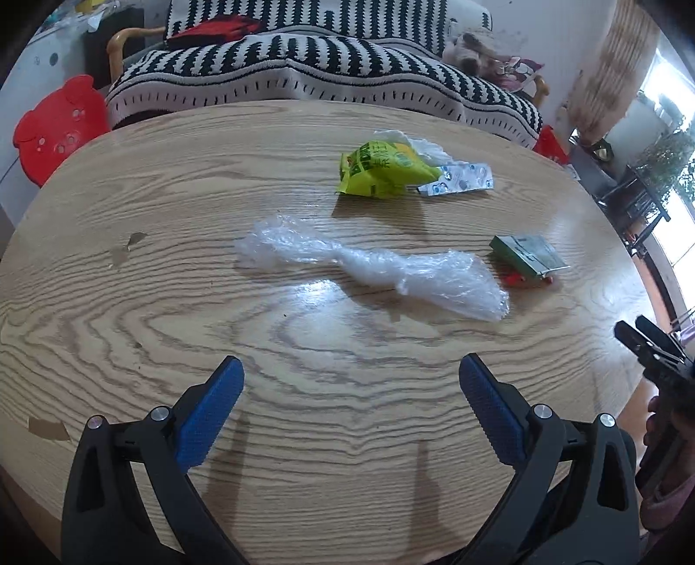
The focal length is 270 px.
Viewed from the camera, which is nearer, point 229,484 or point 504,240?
point 229,484

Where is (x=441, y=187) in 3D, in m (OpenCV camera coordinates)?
(0.096, -0.099, 0.254)

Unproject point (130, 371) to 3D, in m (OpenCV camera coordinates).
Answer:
(-0.141, 0.057, 0.123)

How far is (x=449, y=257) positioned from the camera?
0.177 m

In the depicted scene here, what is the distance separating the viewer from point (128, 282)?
0.153 metres

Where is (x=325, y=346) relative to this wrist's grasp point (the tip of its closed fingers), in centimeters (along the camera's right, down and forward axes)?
(-1.4, 0.4, 3.1)

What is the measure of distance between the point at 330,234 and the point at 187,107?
751 mm

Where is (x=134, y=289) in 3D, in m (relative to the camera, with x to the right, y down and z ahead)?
(-0.158, 0.005, 0.152)

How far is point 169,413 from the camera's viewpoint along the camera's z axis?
2.48 inches

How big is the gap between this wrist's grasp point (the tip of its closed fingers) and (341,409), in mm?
40

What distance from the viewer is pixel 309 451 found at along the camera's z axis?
4.97 inches

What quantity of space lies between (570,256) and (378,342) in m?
0.318

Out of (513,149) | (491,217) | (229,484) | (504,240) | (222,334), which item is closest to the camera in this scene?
(229,484)

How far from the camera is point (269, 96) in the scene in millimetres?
607

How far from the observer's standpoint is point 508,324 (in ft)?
0.639

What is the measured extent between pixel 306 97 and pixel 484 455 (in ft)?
2.736

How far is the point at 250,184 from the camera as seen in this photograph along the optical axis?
0.226 meters

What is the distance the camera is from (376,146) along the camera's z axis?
0.711 feet

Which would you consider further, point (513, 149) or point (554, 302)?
point (513, 149)

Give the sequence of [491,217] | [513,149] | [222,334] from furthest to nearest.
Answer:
[513,149] > [491,217] > [222,334]

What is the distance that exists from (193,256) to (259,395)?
113 millimetres

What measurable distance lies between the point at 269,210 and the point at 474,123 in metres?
0.928

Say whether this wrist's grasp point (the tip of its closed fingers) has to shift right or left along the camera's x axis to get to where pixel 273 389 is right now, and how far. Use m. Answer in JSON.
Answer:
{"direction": "left", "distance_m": 0.043}

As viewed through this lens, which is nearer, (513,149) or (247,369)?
(247,369)

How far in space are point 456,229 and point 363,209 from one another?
9.3 centimetres

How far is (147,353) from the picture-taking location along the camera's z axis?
0.436 ft

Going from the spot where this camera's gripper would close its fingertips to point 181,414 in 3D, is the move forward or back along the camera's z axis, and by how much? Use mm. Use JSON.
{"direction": "back", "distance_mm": 64}
